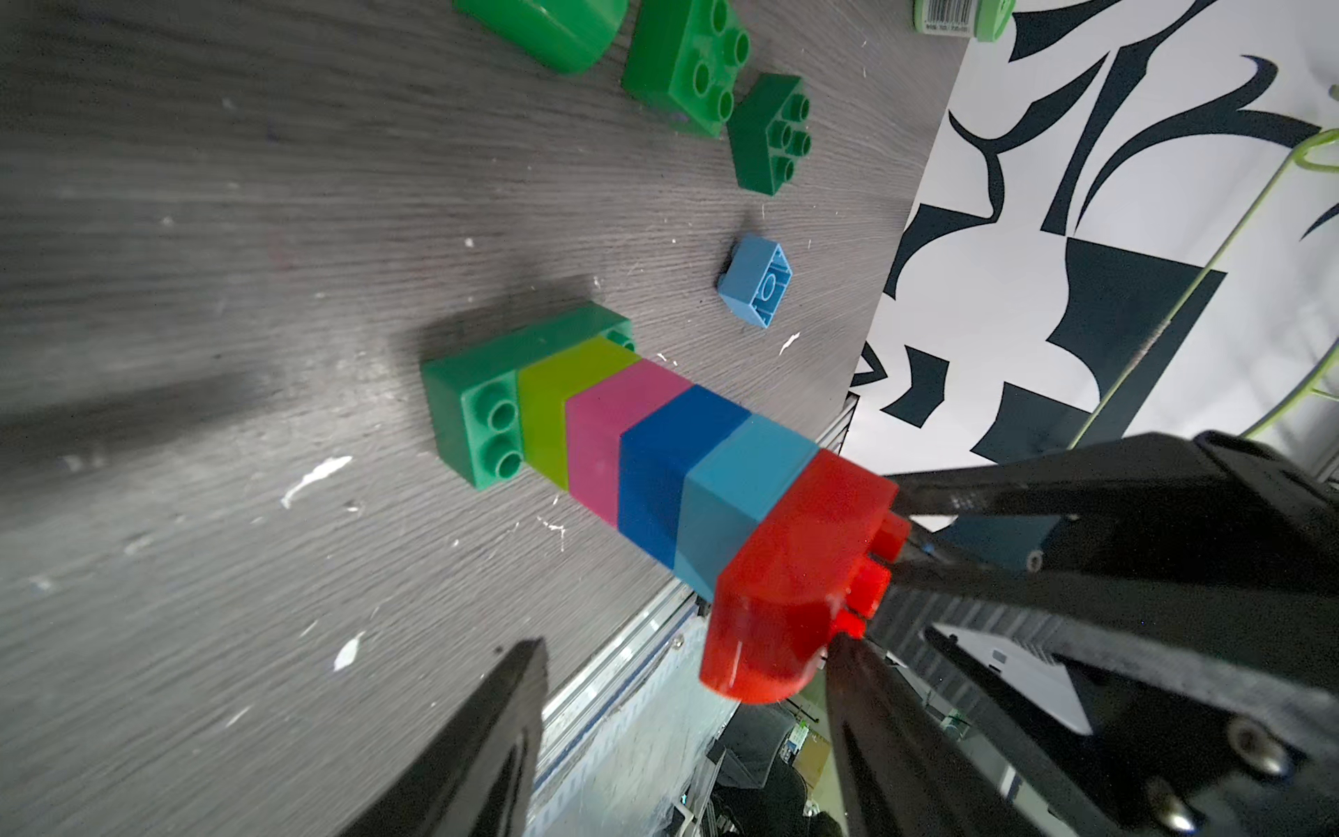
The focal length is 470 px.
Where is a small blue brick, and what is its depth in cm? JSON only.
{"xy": [667, 443], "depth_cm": 10.5}
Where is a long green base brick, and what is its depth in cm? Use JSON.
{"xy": [471, 379], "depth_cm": 12.1}
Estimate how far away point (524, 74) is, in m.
0.118
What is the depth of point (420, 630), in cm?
16.0
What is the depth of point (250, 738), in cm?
12.4
